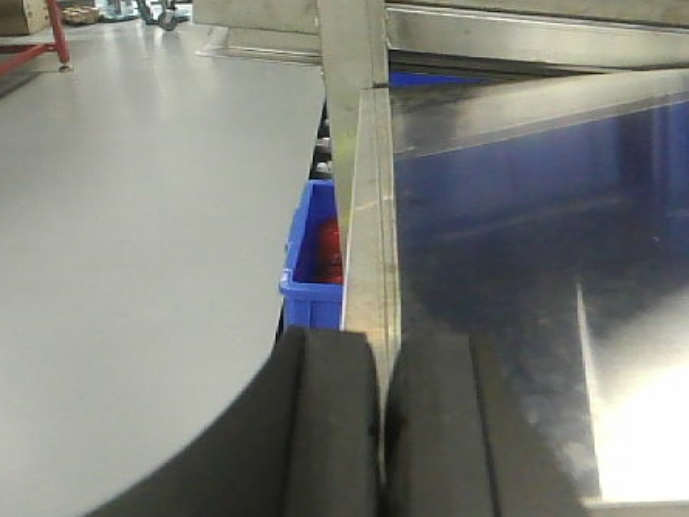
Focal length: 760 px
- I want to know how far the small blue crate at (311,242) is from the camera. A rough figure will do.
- approx. 1.07 m
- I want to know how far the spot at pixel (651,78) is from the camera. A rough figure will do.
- approx. 0.70 m
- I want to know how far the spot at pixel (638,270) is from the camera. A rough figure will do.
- approx. 0.38 m
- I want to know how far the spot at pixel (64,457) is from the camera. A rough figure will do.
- approx. 1.31 m
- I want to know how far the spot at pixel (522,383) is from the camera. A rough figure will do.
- approx. 0.31 m
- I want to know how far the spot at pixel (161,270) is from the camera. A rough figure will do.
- approx. 1.86 m
